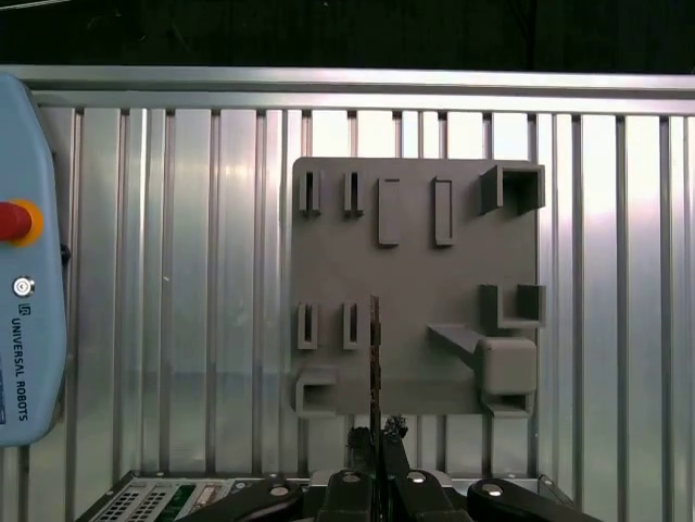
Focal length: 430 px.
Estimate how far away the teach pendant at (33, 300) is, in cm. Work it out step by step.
Physical size ≈ 26.7 cm
Edges: (33, 102), (33, 442)
Size in the image = 442 - 102 = 340 px
Distance = focal length · physical size / size in the image = 430 · 26.7 / 340 = 33.8 cm
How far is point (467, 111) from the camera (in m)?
0.375
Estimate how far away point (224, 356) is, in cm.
36.6
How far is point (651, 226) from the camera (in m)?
0.373
